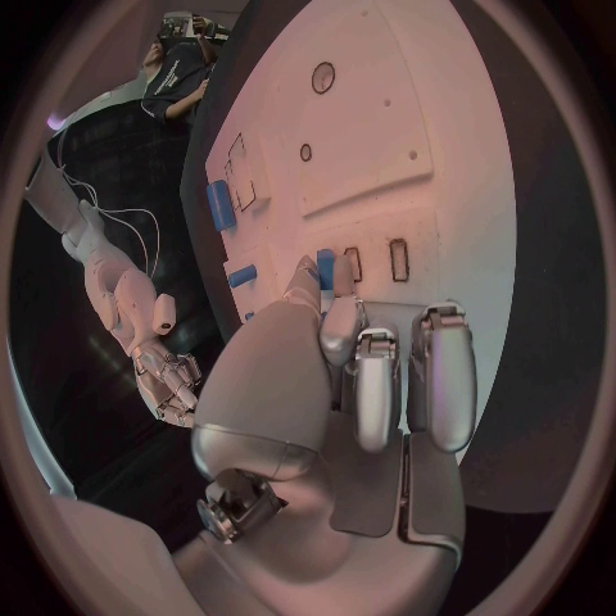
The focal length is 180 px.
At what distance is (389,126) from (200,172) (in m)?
0.386

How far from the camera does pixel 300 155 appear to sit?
0.414 ft

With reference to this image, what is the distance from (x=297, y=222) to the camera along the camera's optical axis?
165mm

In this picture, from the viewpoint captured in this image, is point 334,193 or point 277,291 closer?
point 334,193

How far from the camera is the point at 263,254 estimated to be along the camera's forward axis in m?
0.208

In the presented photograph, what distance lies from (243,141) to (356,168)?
13.0 centimetres

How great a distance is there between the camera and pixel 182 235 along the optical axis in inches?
31.50

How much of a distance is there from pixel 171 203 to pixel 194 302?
48.5 cm

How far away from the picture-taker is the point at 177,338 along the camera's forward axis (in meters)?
0.870

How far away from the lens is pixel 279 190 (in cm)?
16.5

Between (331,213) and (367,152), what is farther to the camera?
(331,213)

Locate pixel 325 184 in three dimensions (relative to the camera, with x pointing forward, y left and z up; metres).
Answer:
(0.123, -0.011, 0.078)

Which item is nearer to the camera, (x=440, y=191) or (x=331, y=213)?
(x=440, y=191)

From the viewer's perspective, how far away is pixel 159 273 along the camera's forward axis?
0.746 metres

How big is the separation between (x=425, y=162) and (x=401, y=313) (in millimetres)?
89

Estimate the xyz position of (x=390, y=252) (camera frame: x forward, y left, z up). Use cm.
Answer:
(11.0, -5.4, 3.1)

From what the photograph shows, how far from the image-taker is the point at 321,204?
13.2 centimetres

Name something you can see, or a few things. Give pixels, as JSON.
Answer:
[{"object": "small blue peg", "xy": [327, 268]}]
